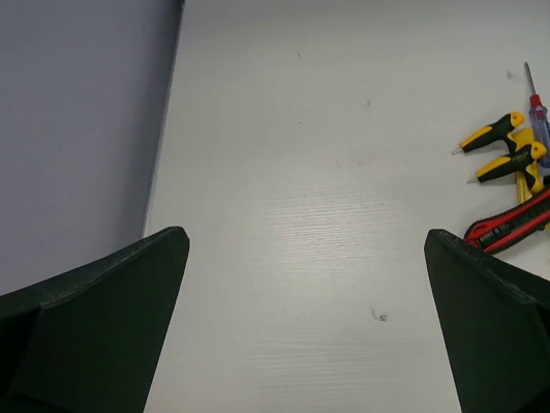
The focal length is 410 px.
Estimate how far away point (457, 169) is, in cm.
48.7
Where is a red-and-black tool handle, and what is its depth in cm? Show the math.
Pixel: (495, 233)
Edge pixels: (527, 200), (541, 227)
Apparent span = sqrt((541 - 527)^2 + (227 - 200)^2) = 30 px
True span: about 3.1 cm
Depth = focal length * true span / apparent span = 410 * 3.1 / 30 = 42.4 cm
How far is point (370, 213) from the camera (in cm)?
48.0
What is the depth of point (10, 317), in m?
0.07
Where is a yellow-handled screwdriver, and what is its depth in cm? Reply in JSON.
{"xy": [497, 131], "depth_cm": 47.5}
